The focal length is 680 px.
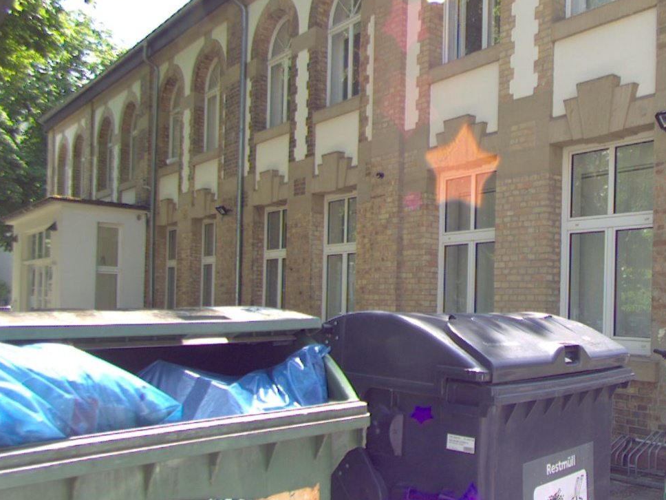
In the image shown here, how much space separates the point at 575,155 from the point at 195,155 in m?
10.1

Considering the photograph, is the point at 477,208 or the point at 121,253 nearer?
the point at 477,208

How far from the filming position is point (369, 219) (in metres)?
10.4

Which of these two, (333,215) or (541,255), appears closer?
(541,255)

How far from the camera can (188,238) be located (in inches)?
626

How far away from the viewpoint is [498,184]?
8.22 meters

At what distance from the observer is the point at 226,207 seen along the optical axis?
14.2 metres

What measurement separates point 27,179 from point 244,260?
2675 cm

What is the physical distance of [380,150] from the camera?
10113mm

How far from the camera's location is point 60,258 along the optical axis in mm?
16875

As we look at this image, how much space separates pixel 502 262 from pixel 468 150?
152cm

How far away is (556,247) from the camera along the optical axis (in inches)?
301

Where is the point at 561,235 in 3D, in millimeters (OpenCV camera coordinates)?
(2642, -167, 7675)

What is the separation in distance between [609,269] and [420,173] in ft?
10.4

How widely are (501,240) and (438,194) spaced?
156cm

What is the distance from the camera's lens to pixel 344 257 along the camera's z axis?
1130 cm

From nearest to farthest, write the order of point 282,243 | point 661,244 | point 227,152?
point 661,244
point 282,243
point 227,152

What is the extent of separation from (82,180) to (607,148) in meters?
18.5

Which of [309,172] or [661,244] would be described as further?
[309,172]

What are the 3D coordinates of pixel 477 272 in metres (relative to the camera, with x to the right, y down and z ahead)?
(1.90, 0.28, 8.82)

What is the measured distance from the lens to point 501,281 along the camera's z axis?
8093 millimetres

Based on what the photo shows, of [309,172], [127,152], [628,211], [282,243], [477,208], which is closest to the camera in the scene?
[628,211]

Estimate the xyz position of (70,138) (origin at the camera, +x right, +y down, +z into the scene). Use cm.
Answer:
(-870, -354, 2444)
